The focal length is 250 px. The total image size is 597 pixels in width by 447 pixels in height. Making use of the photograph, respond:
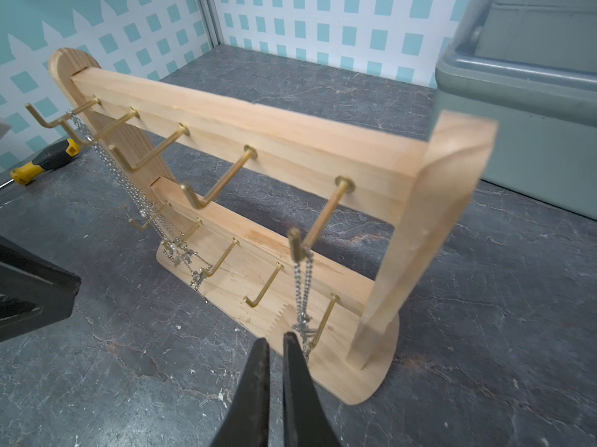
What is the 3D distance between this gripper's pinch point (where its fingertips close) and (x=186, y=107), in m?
0.104

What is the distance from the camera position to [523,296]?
0.763ft

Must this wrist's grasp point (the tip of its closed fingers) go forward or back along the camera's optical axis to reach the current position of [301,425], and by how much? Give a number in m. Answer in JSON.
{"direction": "back", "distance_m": 0.036}

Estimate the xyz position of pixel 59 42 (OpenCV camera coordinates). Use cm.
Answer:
(-48.0, -33.9, 44.4)

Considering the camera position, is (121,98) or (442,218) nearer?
(442,218)

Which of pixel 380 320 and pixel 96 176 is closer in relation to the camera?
pixel 380 320

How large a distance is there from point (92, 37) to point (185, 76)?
19.5 centimetres

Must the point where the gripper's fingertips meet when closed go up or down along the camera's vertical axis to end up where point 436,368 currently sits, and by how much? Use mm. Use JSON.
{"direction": "down", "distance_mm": 55}

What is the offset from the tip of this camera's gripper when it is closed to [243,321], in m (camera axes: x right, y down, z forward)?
(-0.041, 0.033, 0.126)

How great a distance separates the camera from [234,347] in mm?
222

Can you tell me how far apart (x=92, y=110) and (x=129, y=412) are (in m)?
0.221

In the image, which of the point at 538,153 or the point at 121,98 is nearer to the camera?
the point at 121,98

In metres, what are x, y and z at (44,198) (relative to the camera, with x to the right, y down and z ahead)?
(-0.402, -0.037, 0.354)

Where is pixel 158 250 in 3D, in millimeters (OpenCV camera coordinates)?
(-166, 29, 280)

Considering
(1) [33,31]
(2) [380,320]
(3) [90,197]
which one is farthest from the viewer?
(1) [33,31]

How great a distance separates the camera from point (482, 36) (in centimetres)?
23.2

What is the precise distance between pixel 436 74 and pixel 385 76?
11.24 inches

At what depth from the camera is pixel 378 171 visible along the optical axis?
0.075 meters

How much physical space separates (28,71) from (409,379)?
75.4cm

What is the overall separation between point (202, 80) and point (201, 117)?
53.9 cm

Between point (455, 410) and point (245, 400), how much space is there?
193 mm

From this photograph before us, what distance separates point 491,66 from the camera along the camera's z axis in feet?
0.725

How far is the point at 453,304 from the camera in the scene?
0.763ft

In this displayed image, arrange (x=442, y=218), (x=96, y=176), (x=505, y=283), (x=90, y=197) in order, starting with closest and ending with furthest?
1. (x=442, y=218)
2. (x=505, y=283)
3. (x=90, y=197)
4. (x=96, y=176)

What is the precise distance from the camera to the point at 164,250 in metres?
0.270

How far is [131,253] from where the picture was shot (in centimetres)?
28.5

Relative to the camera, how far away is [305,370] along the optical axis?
7.7cm
